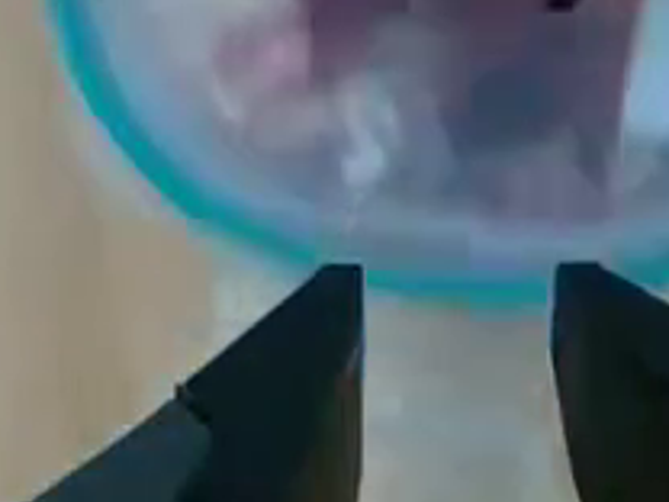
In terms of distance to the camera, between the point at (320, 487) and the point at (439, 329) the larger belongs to the point at (439, 329).
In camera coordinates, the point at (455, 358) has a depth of 249mm.
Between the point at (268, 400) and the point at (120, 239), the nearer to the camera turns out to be the point at (268, 400).
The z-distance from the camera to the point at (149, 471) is 65mm.
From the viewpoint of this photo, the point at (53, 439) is 259mm away.
